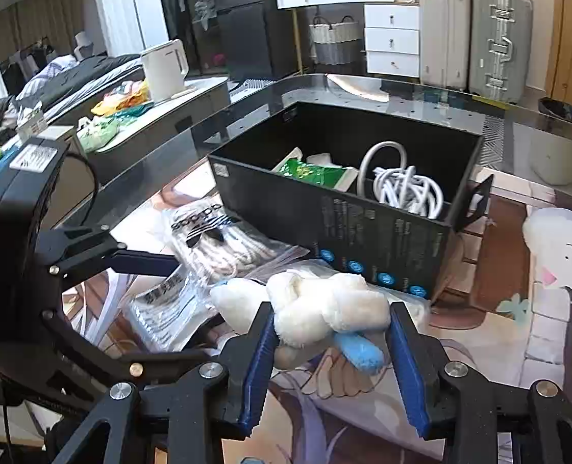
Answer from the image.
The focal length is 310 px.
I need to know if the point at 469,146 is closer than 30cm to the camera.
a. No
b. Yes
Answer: b. Yes
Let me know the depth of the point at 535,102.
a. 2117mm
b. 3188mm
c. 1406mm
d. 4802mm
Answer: c. 1406mm
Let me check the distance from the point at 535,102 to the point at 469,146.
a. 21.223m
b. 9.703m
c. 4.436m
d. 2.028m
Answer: d. 2.028m
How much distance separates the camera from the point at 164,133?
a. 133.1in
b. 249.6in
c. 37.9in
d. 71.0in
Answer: c. 37.9in
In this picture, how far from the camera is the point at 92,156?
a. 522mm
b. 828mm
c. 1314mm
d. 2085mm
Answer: b. 828mm
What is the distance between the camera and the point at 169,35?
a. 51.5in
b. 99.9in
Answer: b. 99.9in
